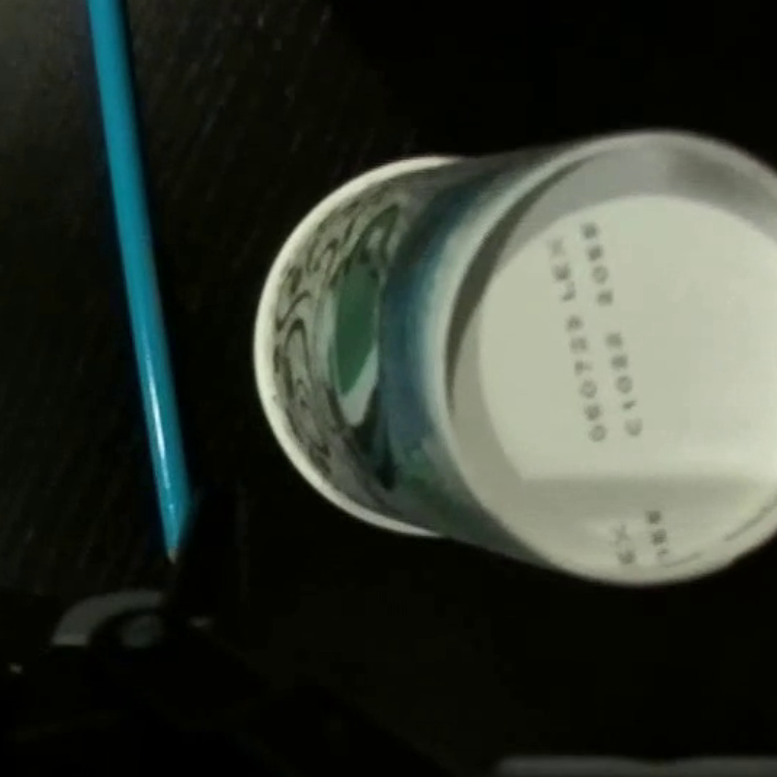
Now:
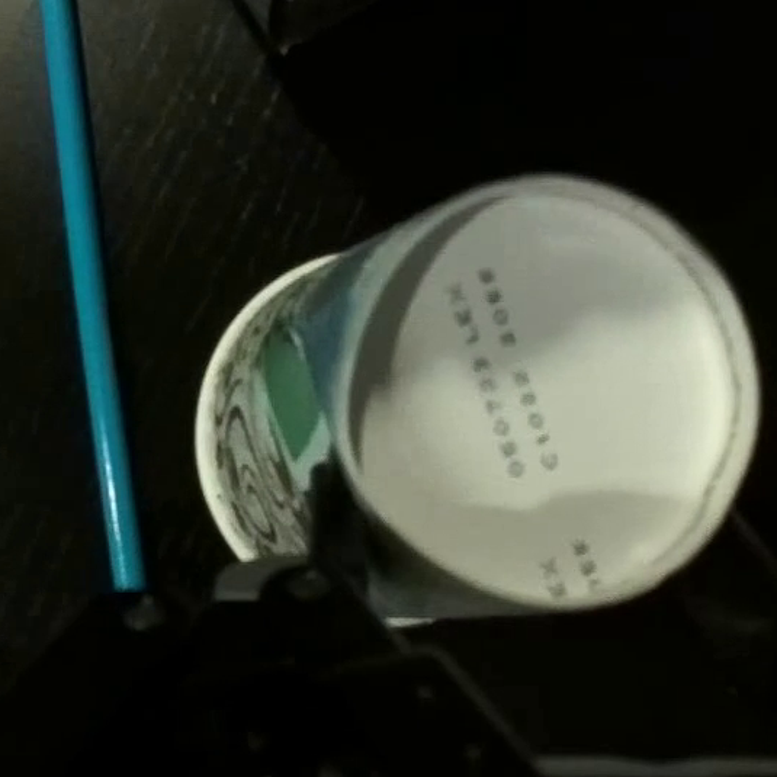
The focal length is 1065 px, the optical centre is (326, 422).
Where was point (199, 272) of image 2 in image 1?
[248, 208]
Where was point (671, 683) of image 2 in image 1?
[731, 627]
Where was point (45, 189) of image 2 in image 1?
[86, 121]
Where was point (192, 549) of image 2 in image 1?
[244, 496]
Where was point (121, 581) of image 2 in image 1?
[172, 530]
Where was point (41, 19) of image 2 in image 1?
out of view
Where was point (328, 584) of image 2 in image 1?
on the gripper
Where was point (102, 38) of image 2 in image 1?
out of view
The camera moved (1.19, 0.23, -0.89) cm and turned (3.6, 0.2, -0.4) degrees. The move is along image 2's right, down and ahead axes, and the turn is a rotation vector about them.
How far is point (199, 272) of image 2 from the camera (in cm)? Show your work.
Same point in image 1: (248, 208)
Lens distortion: small
Corrected for the turn = (248, 208) rotated by (-3.6, -0.2, 0.4) degrees = (246, 276)
Parallax in x = 246 - 199 = 47 px
Pixels from centre = 246 - 326 = -80 px
Depth = (focal length * move right - pixels from centre * move ahead) / parallax = (1065 * 1.19 - (-80) * (-0.89)) / 47 = (1267.35 - 71.2) / 47 = 1196.15 / 47 = 25.5 cm
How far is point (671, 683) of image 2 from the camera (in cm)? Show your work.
Same point in image 1: (731, 627)
Lens distortion: small
Corrected for the turn = (731, 627) rotated by (-3.6, -0.2, 0.4) degrees = (731, 700)
Parallax in x = 731 - 671 = 60 px
Pixels from centre = 731 - 326 = 405 px
Depth = (focal length * move right - pixels from centre * move ahead) / parallax = (1065 * 1.19 - 405 * (-0.89)) / 60 = (1267.35 - (-360.45)) / 60 = 1627.8 / 60 = 27.1 cm
